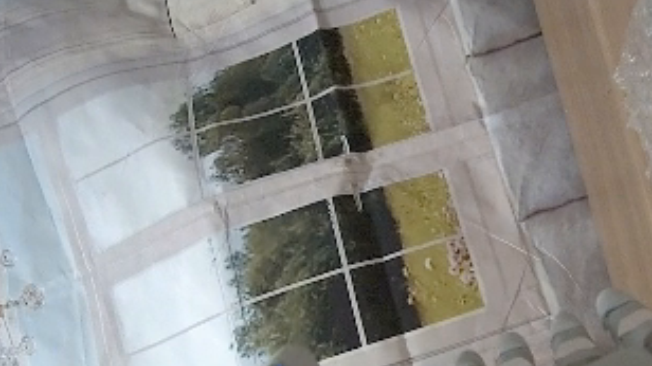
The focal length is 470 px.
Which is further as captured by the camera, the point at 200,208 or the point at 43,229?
the point at 43,229

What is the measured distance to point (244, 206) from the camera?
20.58 inches

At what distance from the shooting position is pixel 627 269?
13.92 inches

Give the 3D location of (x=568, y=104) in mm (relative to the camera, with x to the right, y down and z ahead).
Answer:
(241, -75, 445)

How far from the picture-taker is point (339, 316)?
0.453m

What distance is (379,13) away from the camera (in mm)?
576

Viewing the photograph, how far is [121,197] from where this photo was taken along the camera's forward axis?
0.591 m

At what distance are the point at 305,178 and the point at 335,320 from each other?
141 millimetres

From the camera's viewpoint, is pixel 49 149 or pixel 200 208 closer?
pixel 200 208

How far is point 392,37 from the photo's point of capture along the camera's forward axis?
563 millimetres

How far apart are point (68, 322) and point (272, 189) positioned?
0.282 m

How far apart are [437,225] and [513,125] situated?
0.429 feet

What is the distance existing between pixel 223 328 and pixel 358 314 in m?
0.140

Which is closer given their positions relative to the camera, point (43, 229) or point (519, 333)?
point (519, 333)

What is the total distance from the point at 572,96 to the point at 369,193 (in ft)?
0.720

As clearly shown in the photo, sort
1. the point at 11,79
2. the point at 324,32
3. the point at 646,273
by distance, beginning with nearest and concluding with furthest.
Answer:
the point at 646,273
the point at 324,32
the point at 11,79

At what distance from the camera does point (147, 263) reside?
0.566m

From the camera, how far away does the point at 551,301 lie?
0.422m

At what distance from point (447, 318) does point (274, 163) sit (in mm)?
236

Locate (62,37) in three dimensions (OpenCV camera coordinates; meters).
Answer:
(-0.290, -0.146, 0.681)

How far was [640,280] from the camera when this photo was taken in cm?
32.3

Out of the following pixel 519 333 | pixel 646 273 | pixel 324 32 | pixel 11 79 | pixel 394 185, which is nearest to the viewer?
pixel 646 273

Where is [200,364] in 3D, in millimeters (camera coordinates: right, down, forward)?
(-125, 175, 513)
